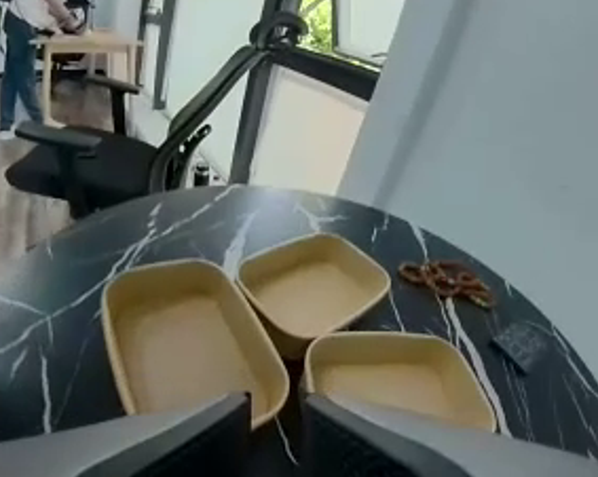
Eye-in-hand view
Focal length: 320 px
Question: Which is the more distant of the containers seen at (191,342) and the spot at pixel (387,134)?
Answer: spot at pixel (387,134)

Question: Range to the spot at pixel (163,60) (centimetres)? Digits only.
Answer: 261.1

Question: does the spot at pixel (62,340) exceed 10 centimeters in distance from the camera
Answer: Yep

